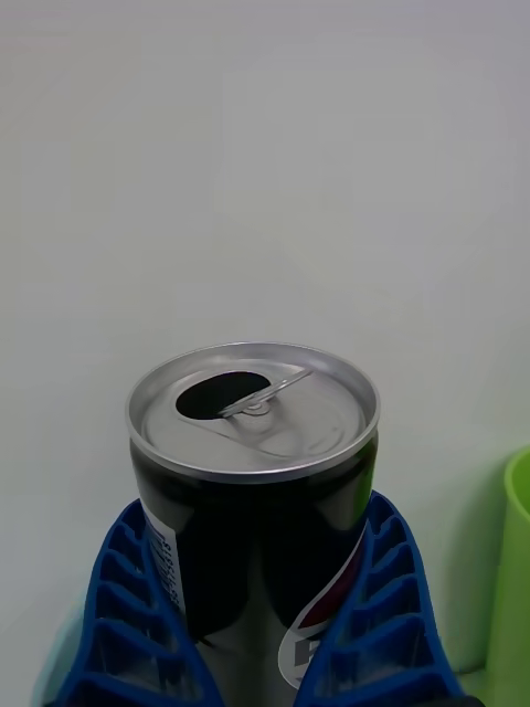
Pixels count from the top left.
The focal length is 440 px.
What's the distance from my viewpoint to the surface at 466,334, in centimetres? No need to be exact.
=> Approximately 27 cm.
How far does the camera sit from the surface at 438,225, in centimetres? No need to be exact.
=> Approximately 24 cm.
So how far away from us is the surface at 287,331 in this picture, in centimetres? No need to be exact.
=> Approximately 24 cm.
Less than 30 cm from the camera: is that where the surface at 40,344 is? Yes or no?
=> Yes.
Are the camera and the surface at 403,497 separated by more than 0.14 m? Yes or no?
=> Yes.
